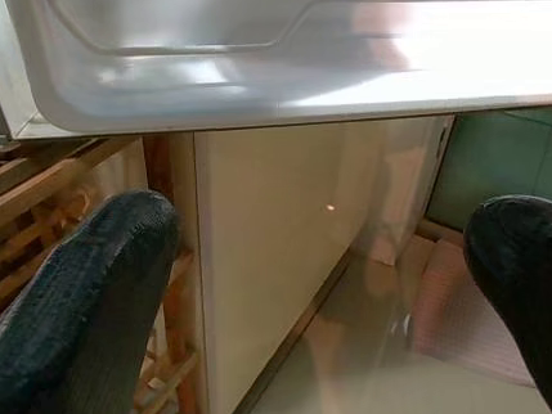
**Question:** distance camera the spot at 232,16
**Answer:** 263 millimeters

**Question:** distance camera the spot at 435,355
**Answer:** 909 millimeters

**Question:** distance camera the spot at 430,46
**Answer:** 271 millimeters

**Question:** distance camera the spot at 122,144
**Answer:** 401 millimeters

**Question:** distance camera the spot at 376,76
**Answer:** 272 millimeters

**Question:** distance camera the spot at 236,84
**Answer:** 263 millimeters

